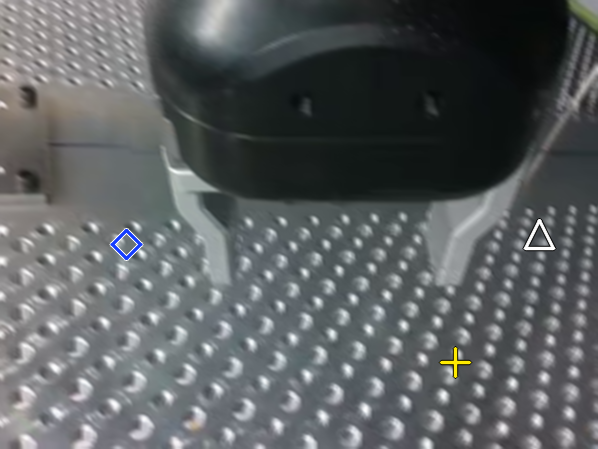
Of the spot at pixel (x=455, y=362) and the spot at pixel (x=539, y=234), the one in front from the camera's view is the spot at pixel (x=455, y=362).
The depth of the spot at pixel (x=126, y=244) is twenty-eight centimetres.
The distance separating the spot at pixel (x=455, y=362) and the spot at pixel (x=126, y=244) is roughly seventeen centimetres.
